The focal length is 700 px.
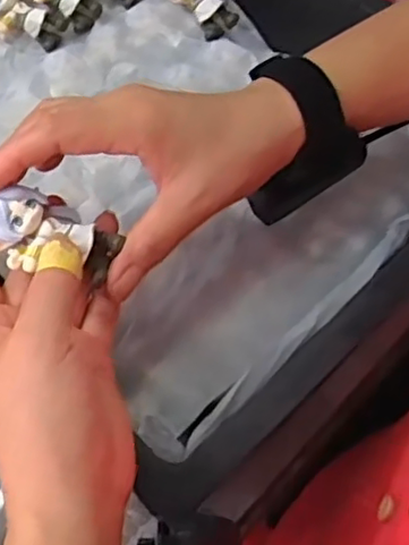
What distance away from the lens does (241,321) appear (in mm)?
400

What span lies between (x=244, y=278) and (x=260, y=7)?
0.216 m

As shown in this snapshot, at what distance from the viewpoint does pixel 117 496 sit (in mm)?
265

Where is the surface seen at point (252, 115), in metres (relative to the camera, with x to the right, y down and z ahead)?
(0.022, -0.075, 0.332)

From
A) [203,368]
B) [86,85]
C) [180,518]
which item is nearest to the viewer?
[180,518]

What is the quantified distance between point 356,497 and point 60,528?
20.3 centimetres

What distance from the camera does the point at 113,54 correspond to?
48.1cm

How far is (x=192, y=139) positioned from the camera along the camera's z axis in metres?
0.314

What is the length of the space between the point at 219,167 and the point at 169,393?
0.136 m

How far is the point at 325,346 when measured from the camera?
1.139ft

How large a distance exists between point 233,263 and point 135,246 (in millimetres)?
109

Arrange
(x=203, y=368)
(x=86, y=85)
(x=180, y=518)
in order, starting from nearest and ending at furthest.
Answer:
(x=180, y=518), (x=203, y=368), (x=86, y=85)

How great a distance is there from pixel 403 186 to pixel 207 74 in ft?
0.493

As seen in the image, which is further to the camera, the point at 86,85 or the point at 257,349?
the point at 86,85

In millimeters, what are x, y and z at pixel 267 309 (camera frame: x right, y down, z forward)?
(35, 20, 407)

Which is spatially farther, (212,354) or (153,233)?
(212,354)

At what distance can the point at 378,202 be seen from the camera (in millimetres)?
448

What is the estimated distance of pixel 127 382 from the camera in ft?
1.279

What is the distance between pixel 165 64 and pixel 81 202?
0.412ft

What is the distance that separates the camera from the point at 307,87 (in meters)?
0.367

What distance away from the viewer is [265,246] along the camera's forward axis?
0.431m

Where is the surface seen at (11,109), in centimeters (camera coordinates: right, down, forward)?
(-13.0, -11.0, 45.4)
